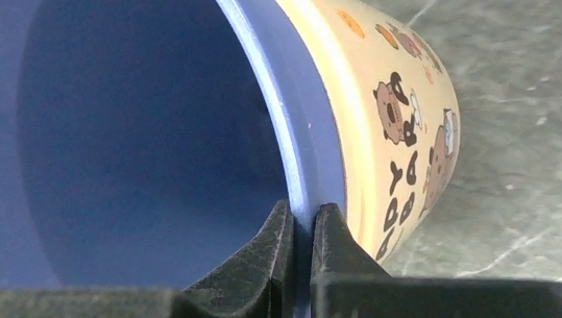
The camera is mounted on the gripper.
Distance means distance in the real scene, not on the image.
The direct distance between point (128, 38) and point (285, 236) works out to 204 mm.
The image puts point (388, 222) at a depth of 188 mm.
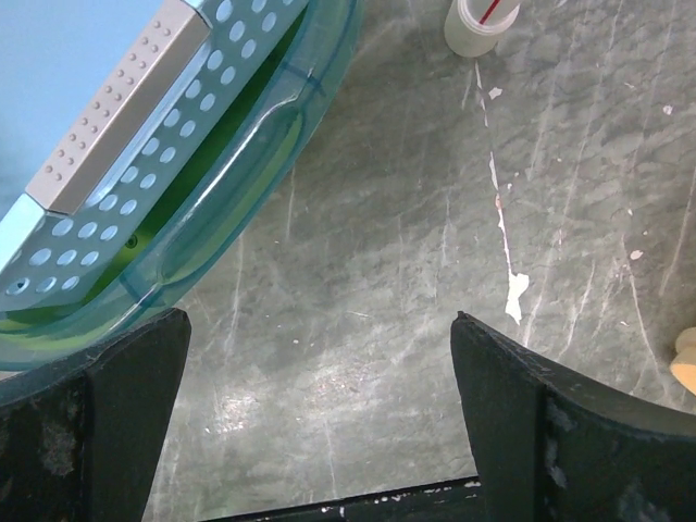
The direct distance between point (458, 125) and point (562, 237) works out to 101 mm.
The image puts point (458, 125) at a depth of 306 mm.
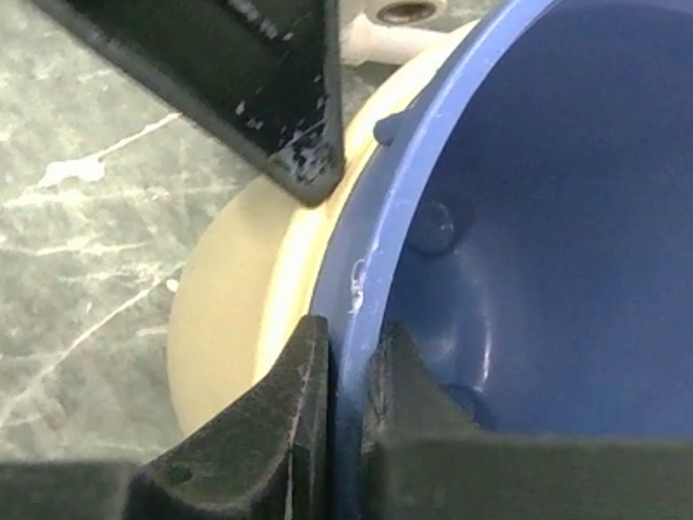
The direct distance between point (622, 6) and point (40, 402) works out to 346 mm.
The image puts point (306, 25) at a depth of 157 mm.
